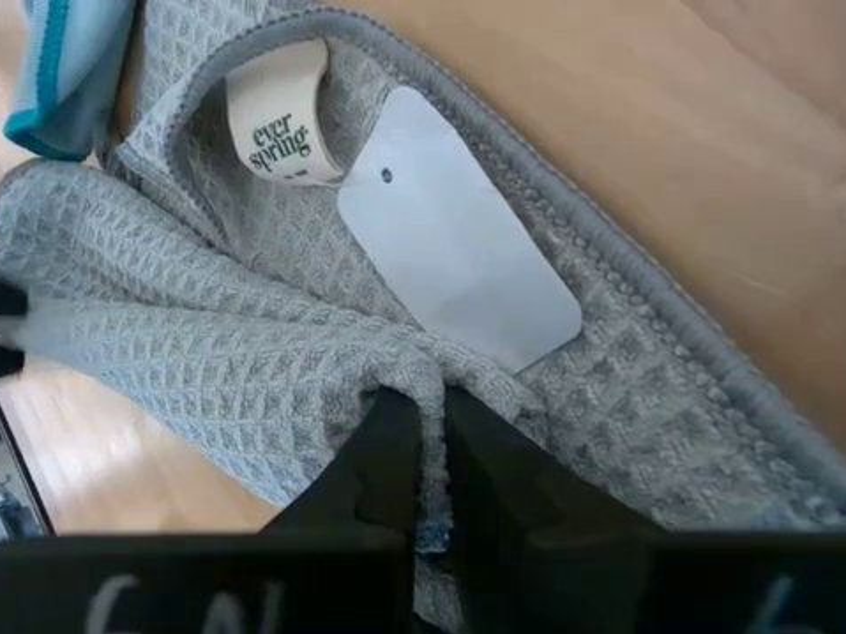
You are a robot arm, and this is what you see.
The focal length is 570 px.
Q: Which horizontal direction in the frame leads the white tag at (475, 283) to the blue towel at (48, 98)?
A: left
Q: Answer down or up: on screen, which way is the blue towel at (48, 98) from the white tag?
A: up
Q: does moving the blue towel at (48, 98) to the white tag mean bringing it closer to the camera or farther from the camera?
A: closer
